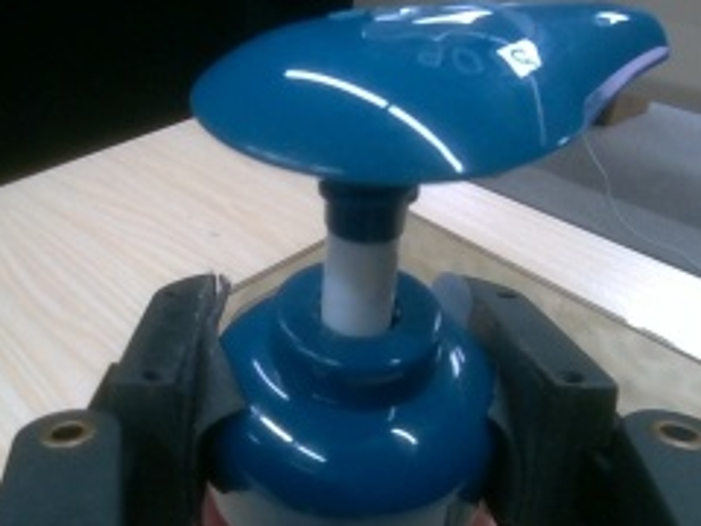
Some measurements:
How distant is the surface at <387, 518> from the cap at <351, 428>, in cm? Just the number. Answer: 0.9
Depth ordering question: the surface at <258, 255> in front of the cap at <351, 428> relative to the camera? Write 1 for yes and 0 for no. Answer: 0
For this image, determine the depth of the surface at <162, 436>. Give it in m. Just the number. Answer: 0.065
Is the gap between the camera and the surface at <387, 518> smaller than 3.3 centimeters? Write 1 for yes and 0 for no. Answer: 0
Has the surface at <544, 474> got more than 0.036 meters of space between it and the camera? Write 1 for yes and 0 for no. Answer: 1
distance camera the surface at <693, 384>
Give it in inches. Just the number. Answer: 11.4
